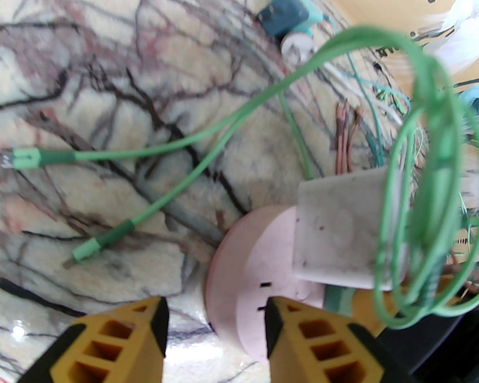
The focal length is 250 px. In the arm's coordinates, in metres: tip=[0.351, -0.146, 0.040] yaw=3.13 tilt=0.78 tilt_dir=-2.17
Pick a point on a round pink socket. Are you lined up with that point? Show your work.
Round pink socket: at (240, 284)
Going straight down, the gripper lands at: (174, 282)
Gap right in the image ≈ 0.020 m
Gap up in the image ≈ 0.003 m
Image right, in the arm's axes = (cos(yaw), sin(yaw)) = (cos(3.13), sin(3.13)) = (-1.000, 0.012)
Image up, in the arm's axes = (-sin(yaw), cos(yaw)) = (-0.012, -1.000)
Move = gap right · image right + gap up · image up = 0.020 · (-1.000, 0.012) + 0.003 · (-0.012, -1.000) = (-0.020, -0.003) m
New position = tip + move = (0.351, -0.146) + (-0.020, -0.003) = (0.331, -0.149) m
Length of the move = √((-0.020)² + (-0.003)²) = 0.02022 m
Lined up (within 0.02 m)? 0.02022 ≥ 0.02, so no
